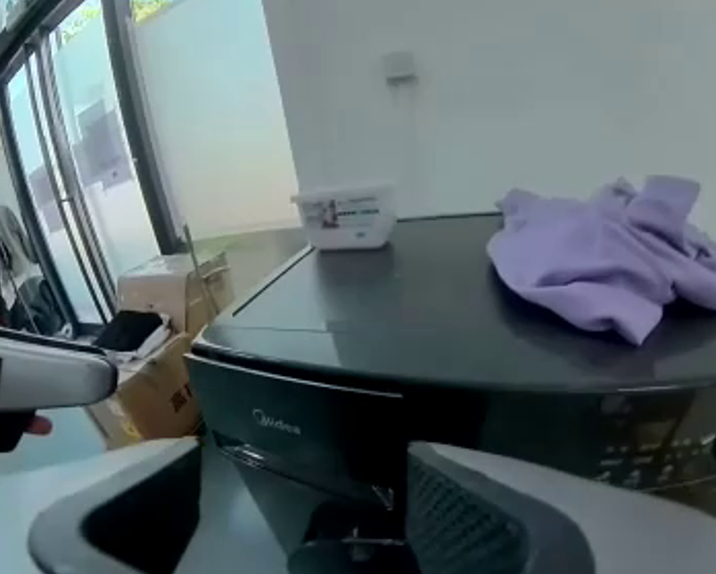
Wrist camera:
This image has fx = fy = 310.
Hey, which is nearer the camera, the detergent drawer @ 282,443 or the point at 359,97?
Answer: the detergent drawer @ 282,443
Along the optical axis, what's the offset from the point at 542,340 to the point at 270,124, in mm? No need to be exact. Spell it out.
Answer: nine hundred sixty-nine millimetres
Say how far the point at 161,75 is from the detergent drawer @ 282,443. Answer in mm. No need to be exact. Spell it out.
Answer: one thousand seven hundred thirty-five millimetres
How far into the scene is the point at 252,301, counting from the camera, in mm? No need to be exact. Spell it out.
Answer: three hundred thirty-seven millimetres
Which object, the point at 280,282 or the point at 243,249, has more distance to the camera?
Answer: the point at 243,249
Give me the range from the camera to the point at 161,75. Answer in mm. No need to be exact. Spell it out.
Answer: one thousand one hundred fifty-five millimetres
